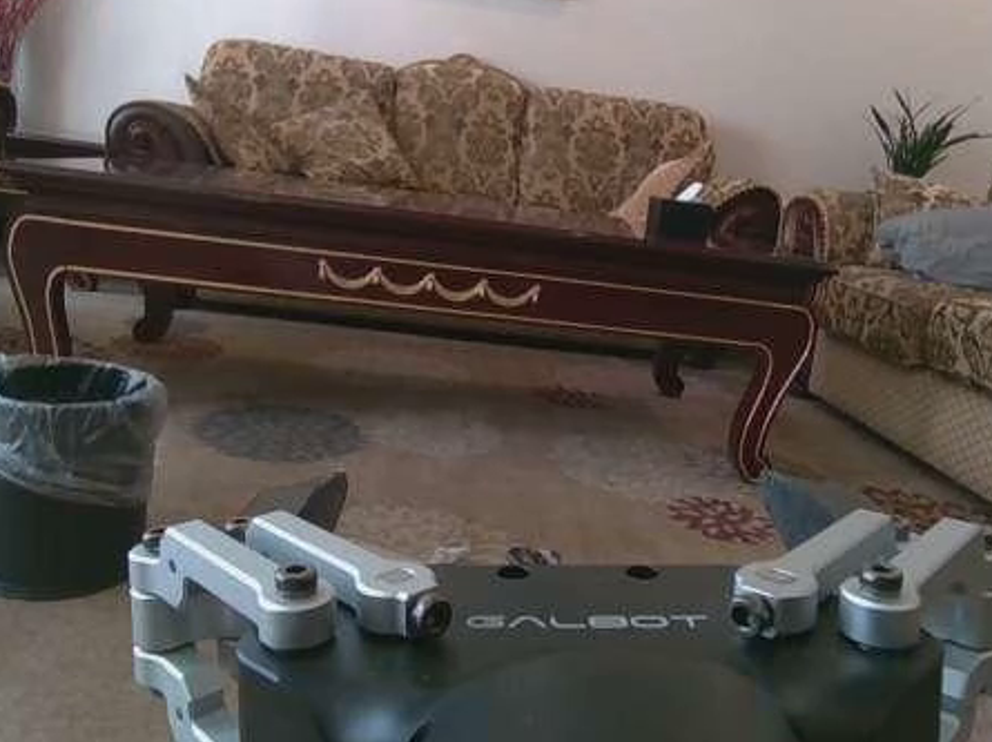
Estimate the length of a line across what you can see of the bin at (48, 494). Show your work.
True size ~ 34.1 cm
Edges: (42, 601), (57, 358)
Apparent size = sqrt((57 - 42)**2 + (601 - 358)**2) = 243 px
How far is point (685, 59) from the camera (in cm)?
384.9
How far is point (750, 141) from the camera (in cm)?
393.3
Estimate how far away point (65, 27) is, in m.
3.590
